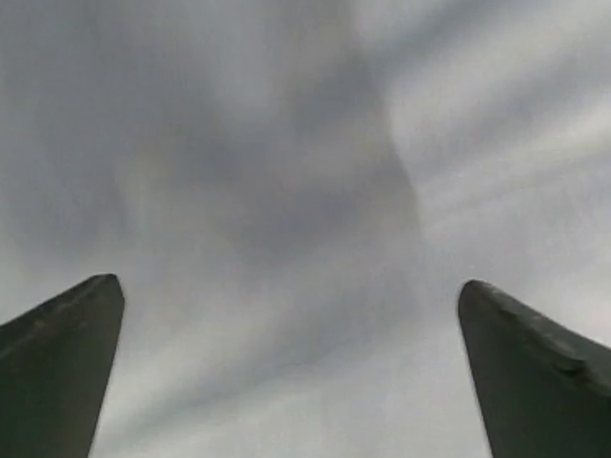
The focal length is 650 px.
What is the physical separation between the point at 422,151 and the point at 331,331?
0.193 ft

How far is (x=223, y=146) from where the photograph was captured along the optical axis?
0.16m

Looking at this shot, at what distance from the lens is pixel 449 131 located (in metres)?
0.17

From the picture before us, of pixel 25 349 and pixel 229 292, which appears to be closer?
pixel 25 349

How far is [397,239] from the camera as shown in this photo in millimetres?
179

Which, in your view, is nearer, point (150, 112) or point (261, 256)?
point (150, 112)

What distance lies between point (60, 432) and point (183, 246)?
0.07 m

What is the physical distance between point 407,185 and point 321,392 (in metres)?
0.07

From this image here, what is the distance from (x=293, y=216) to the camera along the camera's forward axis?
0.564ft

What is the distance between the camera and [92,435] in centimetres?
13.3

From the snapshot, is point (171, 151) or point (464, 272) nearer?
point (171, 151)

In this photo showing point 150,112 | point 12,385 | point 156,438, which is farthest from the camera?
point 156,438

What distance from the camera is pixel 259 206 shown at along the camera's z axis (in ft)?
0.56

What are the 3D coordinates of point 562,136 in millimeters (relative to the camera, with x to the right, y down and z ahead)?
(68, -24, 171)

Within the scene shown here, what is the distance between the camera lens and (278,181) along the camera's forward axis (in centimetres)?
16.7

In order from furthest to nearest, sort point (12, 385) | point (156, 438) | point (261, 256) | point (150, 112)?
point (156, 438)
point (261, 256)
point (150, 112)
point (12, 385)

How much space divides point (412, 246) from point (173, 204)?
66 millimetres

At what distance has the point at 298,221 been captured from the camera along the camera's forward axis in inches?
6.80

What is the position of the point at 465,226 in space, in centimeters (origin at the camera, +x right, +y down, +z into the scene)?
(4.4, -0.1, 18.0)

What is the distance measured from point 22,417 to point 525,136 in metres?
0.14

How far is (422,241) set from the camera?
0.18m

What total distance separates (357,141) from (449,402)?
0.10 meters

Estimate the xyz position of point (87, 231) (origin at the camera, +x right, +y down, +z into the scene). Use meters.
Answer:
(-0.056, 0.001, 0.167)
